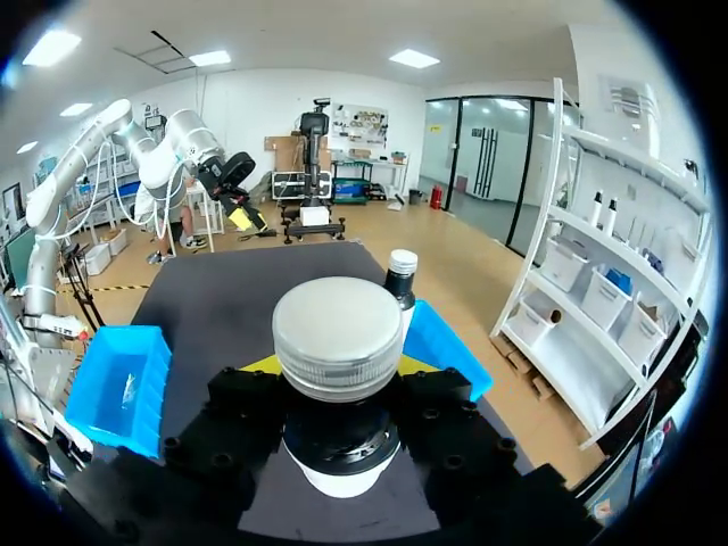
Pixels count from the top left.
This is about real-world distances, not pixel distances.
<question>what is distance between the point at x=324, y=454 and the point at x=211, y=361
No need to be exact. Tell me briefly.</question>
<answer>Approximately 39 cm.</answer>
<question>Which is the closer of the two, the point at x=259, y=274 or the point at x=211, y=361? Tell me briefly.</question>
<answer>The point at x=211, y=361 sits closer.</answer>
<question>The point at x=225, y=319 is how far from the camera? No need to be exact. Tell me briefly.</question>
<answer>Depth: 46 cm.</answer>
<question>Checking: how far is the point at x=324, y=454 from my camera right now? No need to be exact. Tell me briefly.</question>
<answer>It's about 7 cm away.</answer>
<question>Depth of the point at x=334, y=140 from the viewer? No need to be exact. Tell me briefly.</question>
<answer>It's roughly 396 cm from the lens.</answer>
